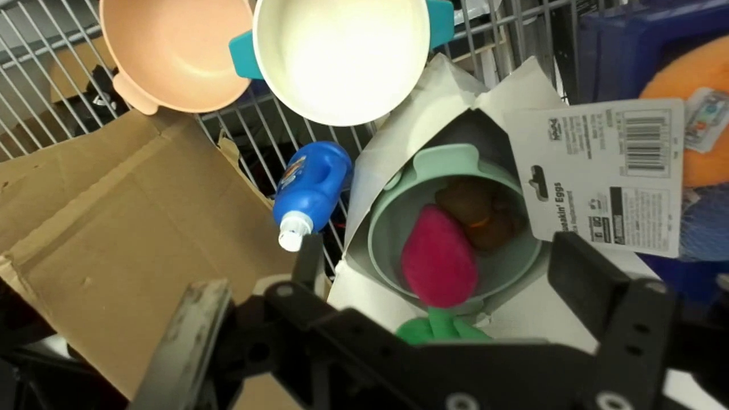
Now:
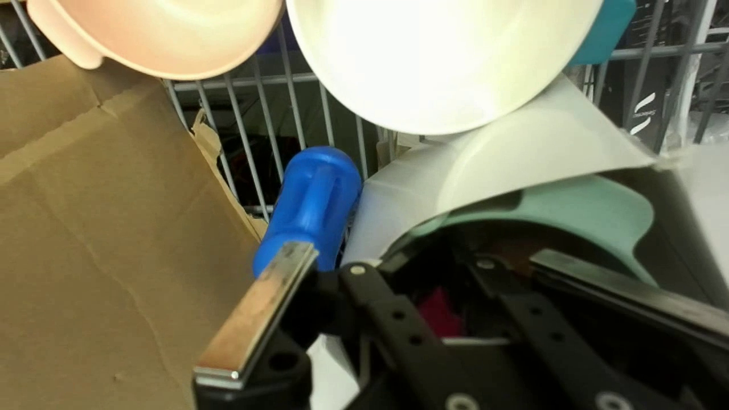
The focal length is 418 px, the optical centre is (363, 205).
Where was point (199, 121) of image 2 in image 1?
[221, 136]
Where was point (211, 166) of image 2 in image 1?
[235, 167]
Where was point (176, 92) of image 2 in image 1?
[203, 122]
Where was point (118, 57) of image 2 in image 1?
[166, 104]
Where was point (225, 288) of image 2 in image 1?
[259, 246]
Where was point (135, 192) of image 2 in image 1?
[190, 184]
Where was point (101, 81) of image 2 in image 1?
[158, 121]
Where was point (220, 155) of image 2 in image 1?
[239, 158]
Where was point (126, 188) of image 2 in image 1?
[184, 181]
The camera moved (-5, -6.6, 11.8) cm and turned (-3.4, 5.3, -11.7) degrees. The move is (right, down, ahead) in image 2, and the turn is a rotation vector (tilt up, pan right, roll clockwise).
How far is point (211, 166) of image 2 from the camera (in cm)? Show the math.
Same point in image 1: (235, 167)
Lens distortion: small
Corrected for the turn = (235, 167) rotated by (3.4, -5.3, 11.7) degrees = (204, 110)
Disparity in y = 110 - 166 = -56 px
Pixels from centre = 110 - 205 = -95 px
Depth = (focal length × move down - pixels from centre × move ahead) / disparity = (418 × (-6.6) - (-95) × 11.8) / (-56) = (-2758.8 - (-1121)) / (-56) = -1637.8 / (-56) = 29.2 cm
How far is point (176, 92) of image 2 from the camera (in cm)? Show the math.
Same point in image 1: (203, 122)
Lens distortion: small
Corrected for the turn = (203, 122) rotated by (3.4, -5.3, 11.7) degrees = (178, 55)
Disparity in y = 55 - 92 = -37 px
Pixels from centre = 55 - 205 = -150 px
Depth = (focal length × move down - pixels from centre × move ahead) / disparity = (418 × (-6.6) - (-150) × 11.8) / (-37) = (-2758.8 - (-1770)) / (-37) = -988.8 / (-37) = 26.7 cm
